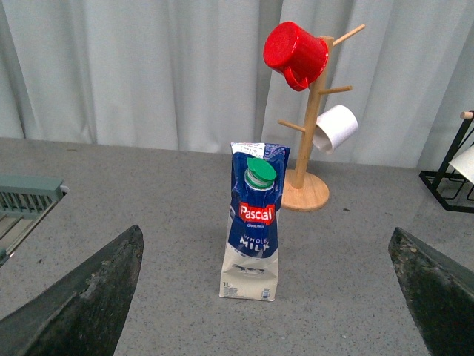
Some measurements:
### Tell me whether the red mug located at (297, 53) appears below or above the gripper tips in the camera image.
Above

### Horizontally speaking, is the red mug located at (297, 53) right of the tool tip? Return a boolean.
True

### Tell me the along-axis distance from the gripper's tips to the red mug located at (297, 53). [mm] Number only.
354

